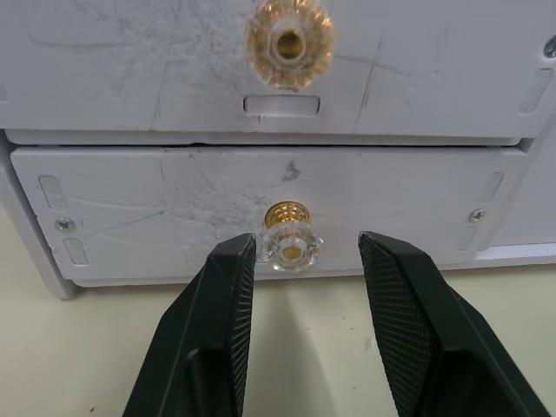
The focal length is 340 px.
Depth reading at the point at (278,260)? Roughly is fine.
10 centimeters
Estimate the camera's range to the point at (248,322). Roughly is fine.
8 centimeters
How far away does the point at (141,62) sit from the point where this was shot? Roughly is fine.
8 centimeters
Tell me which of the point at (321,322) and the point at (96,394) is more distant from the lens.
the point at (321,322)
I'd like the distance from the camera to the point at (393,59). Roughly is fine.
8 centimeters
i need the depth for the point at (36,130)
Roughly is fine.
9 centimeters
